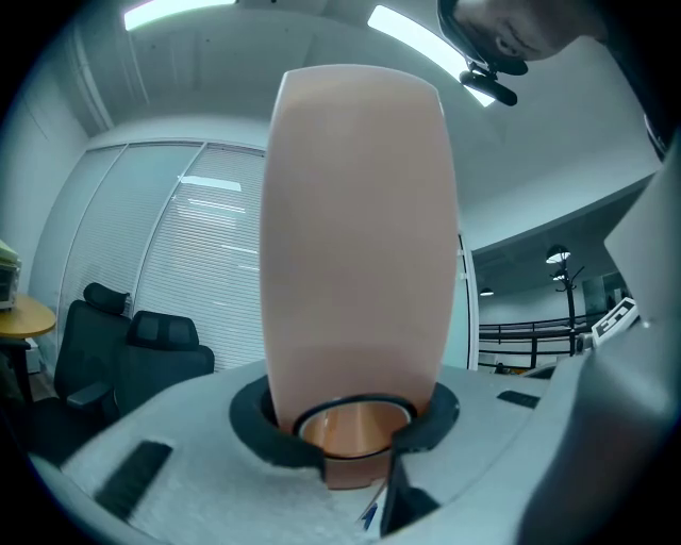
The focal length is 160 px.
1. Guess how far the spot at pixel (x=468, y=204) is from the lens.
About 81.4 in.
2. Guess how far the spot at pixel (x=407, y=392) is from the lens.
About 2.2 in.
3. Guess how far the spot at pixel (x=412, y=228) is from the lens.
About 1.8 in.
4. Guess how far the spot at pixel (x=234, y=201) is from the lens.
About 36.6 in.
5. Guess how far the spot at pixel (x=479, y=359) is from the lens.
About 64.4 in.
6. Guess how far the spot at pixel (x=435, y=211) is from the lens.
About 1.8 in.
